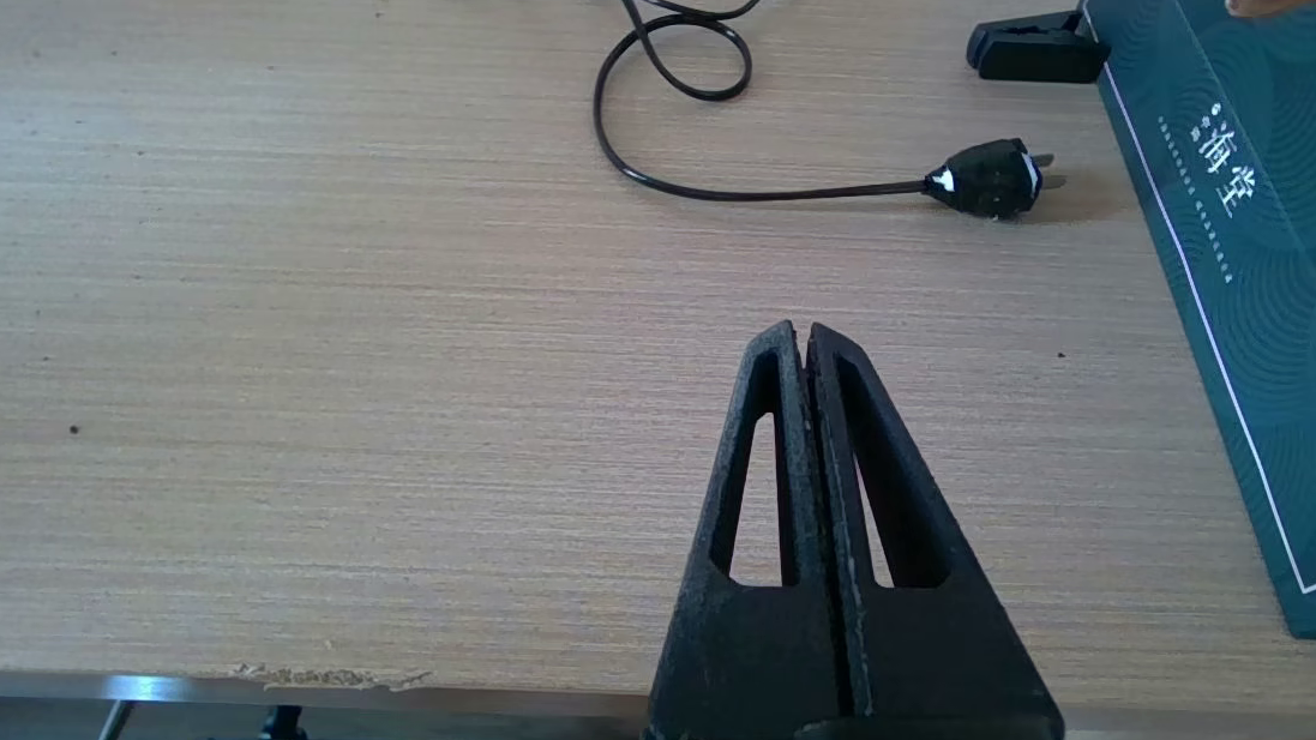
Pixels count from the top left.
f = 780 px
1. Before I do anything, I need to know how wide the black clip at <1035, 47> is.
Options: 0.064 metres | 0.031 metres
0.031 metres
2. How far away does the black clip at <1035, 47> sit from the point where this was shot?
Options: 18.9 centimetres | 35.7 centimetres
35.7 centimetres
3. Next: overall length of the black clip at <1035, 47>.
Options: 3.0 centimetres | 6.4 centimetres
6.4 centimetres
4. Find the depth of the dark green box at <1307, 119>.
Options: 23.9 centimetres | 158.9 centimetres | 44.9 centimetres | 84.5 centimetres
23.9 centimetres
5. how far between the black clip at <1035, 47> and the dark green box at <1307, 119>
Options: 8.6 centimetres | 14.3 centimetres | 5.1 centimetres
14.3 centimetres
